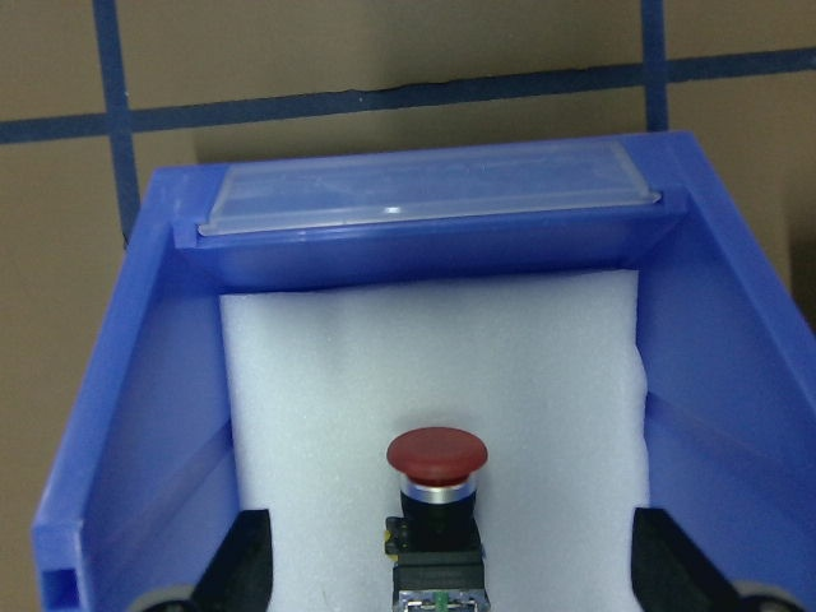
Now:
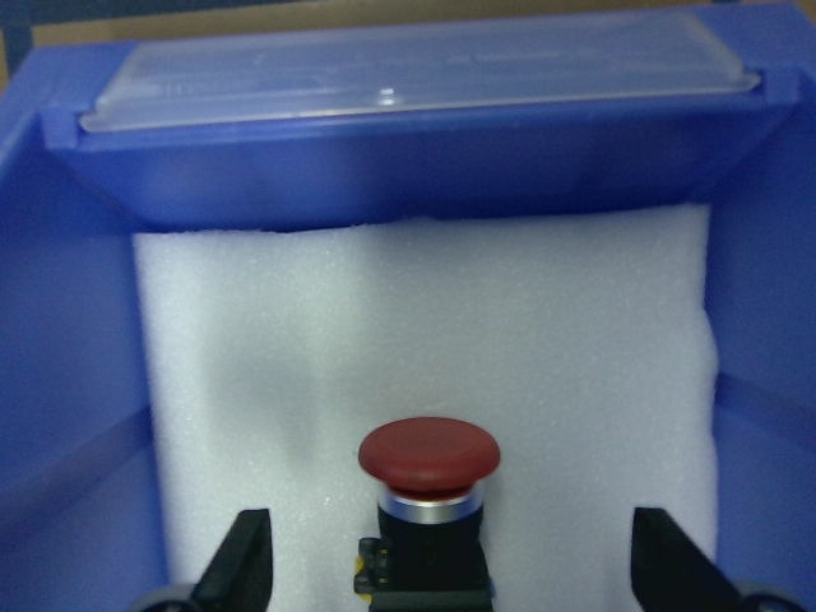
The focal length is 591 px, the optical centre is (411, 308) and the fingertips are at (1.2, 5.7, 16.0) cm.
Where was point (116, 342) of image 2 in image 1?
[208, 376]
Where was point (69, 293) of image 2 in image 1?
[179, 345]
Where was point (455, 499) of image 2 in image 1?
[456, 486]
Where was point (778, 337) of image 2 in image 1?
[688, 369]
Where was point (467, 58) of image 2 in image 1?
[464, 175]
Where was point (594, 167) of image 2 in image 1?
[552, 248]
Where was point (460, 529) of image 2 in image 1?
[459, 507]
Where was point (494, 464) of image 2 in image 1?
[483, 461]
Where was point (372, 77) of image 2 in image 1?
[397, 194]
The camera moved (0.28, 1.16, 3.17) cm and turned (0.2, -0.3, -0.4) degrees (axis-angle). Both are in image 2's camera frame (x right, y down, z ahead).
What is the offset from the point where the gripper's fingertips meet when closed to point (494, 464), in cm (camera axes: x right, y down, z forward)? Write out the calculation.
In image 1: (483, 461)
Lens distortion: small
Without the rotation = (483, 461) rotated by (-0.2, 0.3, 0.4) degrees = (485, 464)
Parallax in x = 485 - 494 = -9 px, too small to triangulate
Depth ≈ 15.4 cm
Right of the camera = (x - centre x) · depth / focal length = (494 - 411) · 15.4 / 591 = 2.2 cm
Down from the camera = (y - centre y) · depth / focal length = (464 - 308) · 15.4 / 591 = 4.1 cm
From the fingertips = (right, down, depth) - fingertips = (2.2, 4.1, 15.4) - (1.2, 5.7, 16.0) = (1.0, -1.6, -0.6) cm
Between the fingers? maybe
